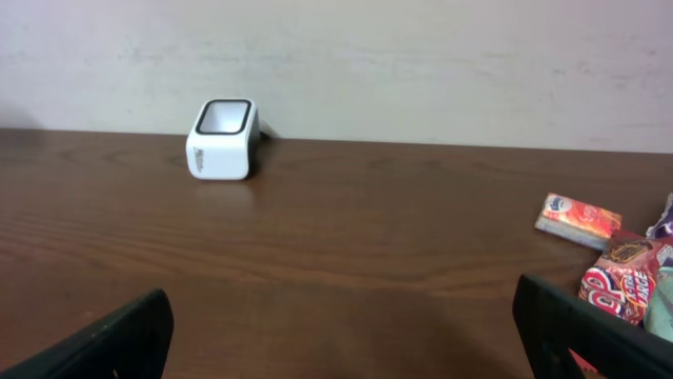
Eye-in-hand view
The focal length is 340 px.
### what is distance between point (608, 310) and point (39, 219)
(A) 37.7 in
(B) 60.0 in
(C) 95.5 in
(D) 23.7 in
(D)

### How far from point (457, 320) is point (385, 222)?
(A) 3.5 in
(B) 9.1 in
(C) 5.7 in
(C)

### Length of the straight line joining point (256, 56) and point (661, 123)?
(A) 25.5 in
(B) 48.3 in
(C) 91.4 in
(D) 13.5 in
(A)

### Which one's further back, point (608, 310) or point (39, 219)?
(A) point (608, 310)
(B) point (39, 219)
(B)

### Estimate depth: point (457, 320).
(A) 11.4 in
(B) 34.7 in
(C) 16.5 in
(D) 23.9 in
(A)

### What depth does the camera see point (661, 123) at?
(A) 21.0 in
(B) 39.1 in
(A)

